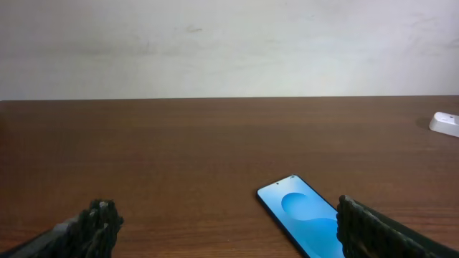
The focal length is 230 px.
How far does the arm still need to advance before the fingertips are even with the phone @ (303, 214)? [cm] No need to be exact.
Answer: 14
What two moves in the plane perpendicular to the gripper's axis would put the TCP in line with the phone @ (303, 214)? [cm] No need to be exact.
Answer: 9 to the right / 15 down
